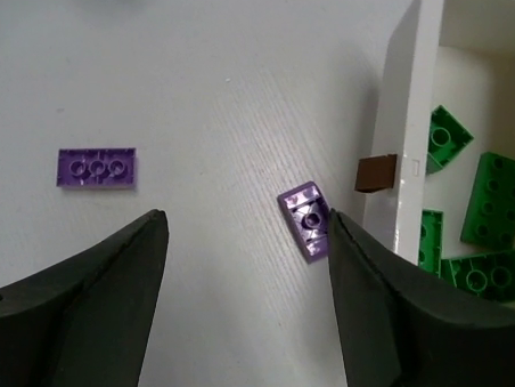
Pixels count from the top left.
Question: Would shoving the purple lego at (84, 168) leftward bring it closer to the middle of the picture?
Answer: no

Question: If you widened the canvas to add room next to the studded green brick at (501, 177) on the side away from the purple lego at (84, 168), which edge would you extend, right or left?
Answer: right

